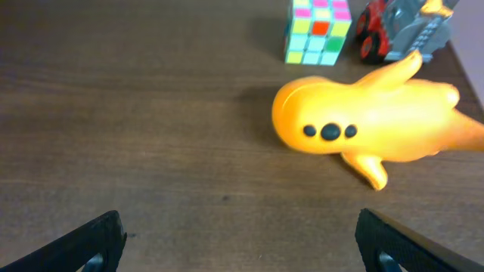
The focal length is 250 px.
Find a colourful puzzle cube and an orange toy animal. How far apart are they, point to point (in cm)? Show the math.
Colourful puzzle cube: at (318, 30), depth ≈ 24.4 cm
Orange toy animal: at (371, 120), depth ≈ 17.2 cm
Offset across the image ≈ 9.6 cm
Depth offset = 24.4 - 17.2 = 7.2 cm
Distance = √(offset across the image² + depth offset²) = √(9.6² + 7.2²) = 12.0 cm
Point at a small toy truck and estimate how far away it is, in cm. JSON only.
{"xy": [405, 30], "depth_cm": 22.5}
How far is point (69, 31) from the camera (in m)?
0.308
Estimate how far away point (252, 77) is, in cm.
26.8
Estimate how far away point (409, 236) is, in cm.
7.0
